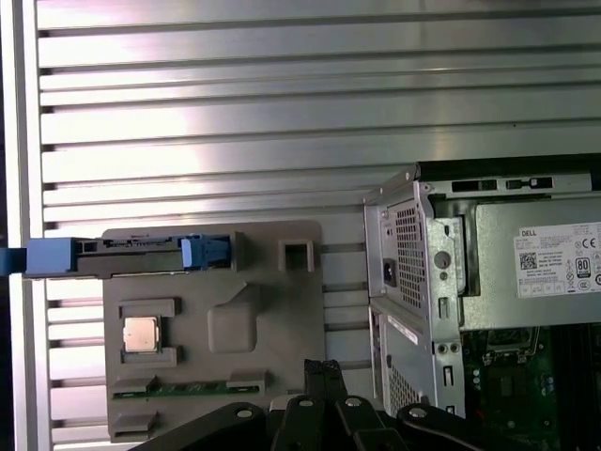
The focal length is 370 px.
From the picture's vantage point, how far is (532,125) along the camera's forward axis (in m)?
0.389

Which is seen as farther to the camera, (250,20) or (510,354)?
(250,20)

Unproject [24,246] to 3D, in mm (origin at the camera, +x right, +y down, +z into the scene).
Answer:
(-280, 17, 373)

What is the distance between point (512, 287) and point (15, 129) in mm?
468

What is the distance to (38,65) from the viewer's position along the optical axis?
1.248 ft

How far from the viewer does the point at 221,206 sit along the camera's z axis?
0.379 m

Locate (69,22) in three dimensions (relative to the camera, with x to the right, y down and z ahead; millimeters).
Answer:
(-239, -215, 381)

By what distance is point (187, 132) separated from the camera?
38.1 centimetres

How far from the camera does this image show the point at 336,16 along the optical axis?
1.268ft

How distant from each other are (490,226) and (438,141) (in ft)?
0.618

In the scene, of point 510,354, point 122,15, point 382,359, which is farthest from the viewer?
point 122,15

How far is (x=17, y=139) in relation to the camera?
375 mm

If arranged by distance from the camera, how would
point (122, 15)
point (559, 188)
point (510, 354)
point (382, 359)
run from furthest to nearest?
point (122, 15), point (510, 354), point (382, 359), point (559, 188)

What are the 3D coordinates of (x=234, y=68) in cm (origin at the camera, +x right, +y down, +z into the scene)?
(-6.9, -16.7, 38.3)

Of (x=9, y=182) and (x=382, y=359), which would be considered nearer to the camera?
(x=382, y=359)

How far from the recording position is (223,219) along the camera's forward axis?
379 millimetres

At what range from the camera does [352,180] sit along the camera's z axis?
1.256 feet

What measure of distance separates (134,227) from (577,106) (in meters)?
0.481

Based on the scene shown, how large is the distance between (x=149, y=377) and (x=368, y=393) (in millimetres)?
218

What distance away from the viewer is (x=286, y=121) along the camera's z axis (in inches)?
15.08

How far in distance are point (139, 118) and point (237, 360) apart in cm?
26.5

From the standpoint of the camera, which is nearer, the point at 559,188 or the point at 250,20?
the point at 559,188

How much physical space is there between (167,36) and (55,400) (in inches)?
15.27
